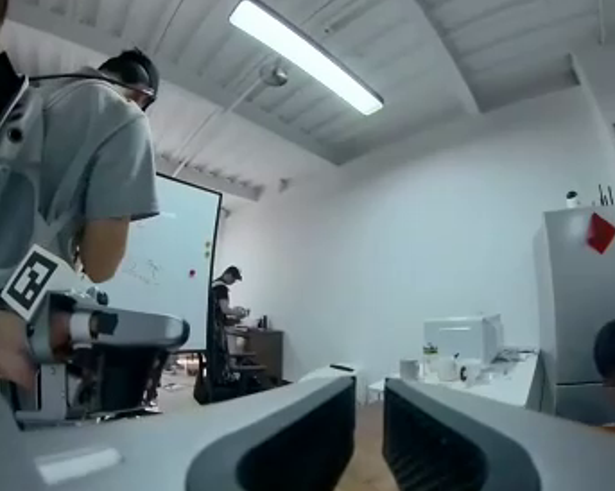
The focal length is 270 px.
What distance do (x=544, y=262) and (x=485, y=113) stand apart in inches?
61.49

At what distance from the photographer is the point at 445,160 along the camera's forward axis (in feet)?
7.049

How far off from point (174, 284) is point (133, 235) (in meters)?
0.320

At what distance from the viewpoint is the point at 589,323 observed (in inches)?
30.78

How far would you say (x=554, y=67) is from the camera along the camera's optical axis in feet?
4.611

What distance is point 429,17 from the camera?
1326 millimetres

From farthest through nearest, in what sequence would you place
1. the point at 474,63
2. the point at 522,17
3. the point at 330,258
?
the point at 330,258
the point at 474,63
the point at 522,17

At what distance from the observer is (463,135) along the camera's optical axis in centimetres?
205.2

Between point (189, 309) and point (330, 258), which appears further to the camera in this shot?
point (330, 258)

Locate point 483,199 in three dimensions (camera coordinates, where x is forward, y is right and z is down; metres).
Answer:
(1.820, 1.364, -0.374)

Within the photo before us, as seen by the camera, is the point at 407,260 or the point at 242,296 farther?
the point at 242,296

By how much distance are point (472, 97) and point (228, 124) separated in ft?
8.235

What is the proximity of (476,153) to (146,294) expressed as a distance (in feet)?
8.257

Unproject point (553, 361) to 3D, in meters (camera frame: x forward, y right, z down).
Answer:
(0.905, 1.157, 0.577)

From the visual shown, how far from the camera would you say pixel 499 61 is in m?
1.578

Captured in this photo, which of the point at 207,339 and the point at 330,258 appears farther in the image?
the point at 330,258

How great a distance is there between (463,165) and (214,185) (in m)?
3.530

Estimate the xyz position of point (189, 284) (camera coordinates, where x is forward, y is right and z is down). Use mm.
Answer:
(1455, -642, 203)

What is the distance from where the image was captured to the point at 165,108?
106.32 inches

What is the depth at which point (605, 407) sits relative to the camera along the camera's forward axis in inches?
25.17

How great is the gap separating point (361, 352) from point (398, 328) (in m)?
0.505

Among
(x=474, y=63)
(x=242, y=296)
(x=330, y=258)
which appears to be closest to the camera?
(x=474, y=63)

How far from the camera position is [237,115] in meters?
2.466
